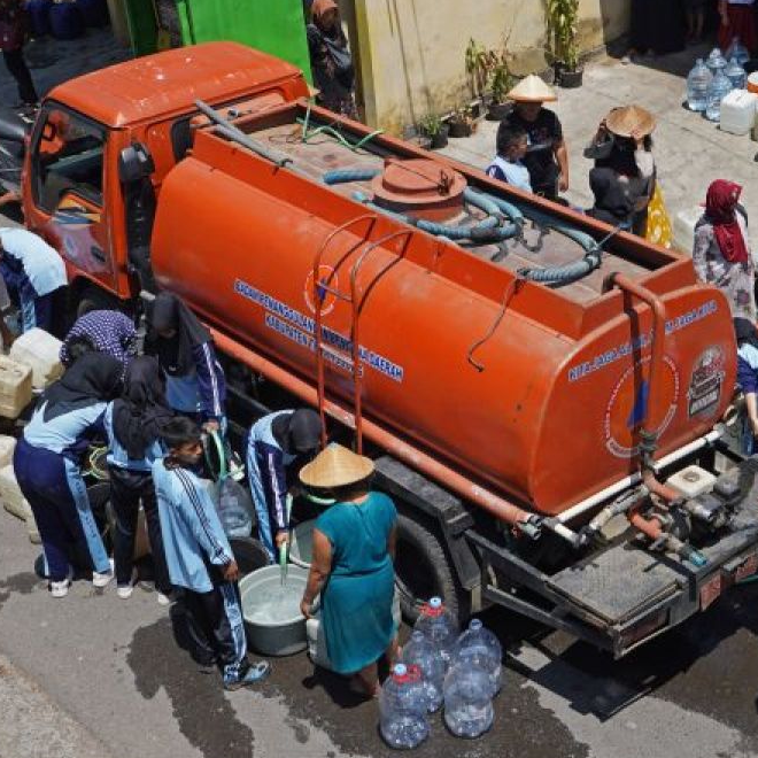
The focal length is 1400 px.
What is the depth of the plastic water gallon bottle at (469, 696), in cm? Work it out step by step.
Edges: (469, 664), (469, 738)
True size ≈ 39.1 cm
Size in the image = 738 - 664 = 74 px
Depth = focal length × true size / size in the image = 1400 × 39.1 / 74 = 739.7 cm
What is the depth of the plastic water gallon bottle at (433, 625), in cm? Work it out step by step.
Edges: (433, 597), (444, 662)
True size ≈ 35.4 cm
Size in the image = √((444 - 433)² + (662 - 597)²) = 66 px
Depth = focal length × true size / size in the image = 1400 × 35.4 / 66 = 750.9 cm
